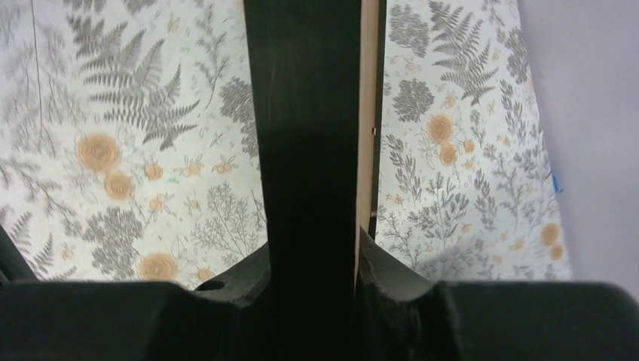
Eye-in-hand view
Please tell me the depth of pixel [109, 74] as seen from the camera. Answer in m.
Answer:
About 0.339 m
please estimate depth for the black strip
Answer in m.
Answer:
About 0.068 m
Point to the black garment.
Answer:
Not visible
